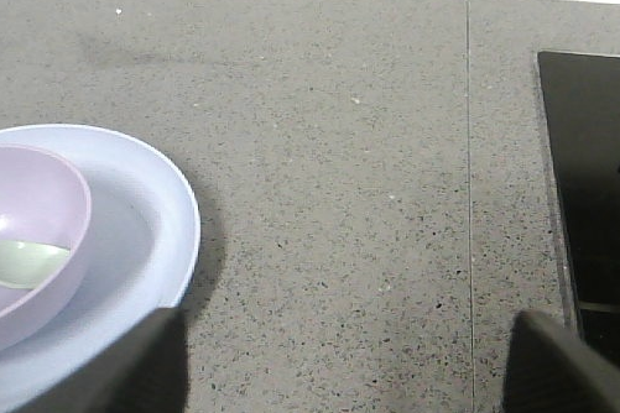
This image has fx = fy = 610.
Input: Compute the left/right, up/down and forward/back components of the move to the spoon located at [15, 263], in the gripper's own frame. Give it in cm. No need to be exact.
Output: left 19 cm / down 9 cm / forward 22 cm
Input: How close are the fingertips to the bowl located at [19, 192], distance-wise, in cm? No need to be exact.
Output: 34 cm
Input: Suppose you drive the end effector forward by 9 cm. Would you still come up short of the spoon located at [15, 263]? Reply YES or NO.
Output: YES
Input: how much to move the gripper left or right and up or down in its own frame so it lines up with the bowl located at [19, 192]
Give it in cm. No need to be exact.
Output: left 21 cm / down 6 cm
